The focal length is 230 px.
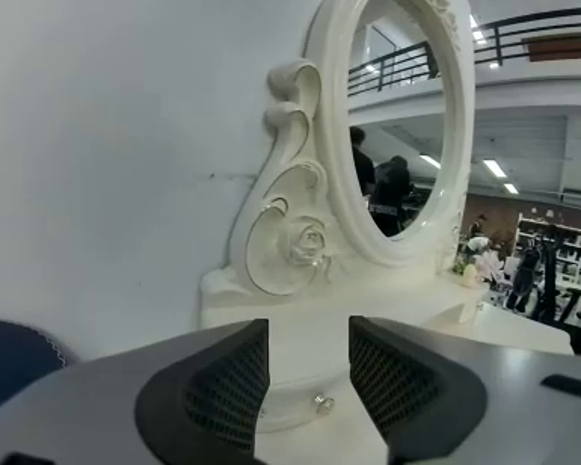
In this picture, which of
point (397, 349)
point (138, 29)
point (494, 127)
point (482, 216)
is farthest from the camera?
point (482, 216)

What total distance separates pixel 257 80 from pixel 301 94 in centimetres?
6.3

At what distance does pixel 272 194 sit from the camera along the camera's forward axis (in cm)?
26.6

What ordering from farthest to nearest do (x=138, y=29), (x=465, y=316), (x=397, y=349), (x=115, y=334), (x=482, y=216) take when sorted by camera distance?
(x=482, y=216) → (x=465, y=316) → (x=115, y=334) → (x=138, y=29) → (x=397, y=349)

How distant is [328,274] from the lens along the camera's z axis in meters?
0.34

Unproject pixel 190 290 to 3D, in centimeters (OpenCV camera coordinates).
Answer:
(-12.8, 7.6, 28.1)

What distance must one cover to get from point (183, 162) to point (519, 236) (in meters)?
5.83

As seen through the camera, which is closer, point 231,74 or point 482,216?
point 231,74

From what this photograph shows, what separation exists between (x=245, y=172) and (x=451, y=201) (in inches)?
21.02

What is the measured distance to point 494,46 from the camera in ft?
5.15

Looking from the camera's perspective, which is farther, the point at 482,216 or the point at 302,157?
the point at 482,216

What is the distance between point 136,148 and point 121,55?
4.27 inches

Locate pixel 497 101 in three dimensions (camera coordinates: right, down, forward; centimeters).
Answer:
(222.3, -137.9, 164.4)

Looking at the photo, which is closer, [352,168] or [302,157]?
[302,157]

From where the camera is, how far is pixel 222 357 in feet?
0.23

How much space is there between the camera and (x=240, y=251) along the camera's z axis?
268 millimetres

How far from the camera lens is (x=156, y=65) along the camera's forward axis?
0.20 metres

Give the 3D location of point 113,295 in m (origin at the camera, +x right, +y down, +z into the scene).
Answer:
(-0.209, 0.077, 0.234)

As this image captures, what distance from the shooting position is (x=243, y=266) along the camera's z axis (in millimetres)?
266

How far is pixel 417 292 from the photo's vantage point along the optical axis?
0.44 metres

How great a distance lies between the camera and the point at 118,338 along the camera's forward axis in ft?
0.80

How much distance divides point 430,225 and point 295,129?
427mm

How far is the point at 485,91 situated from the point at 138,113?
10.287 ft
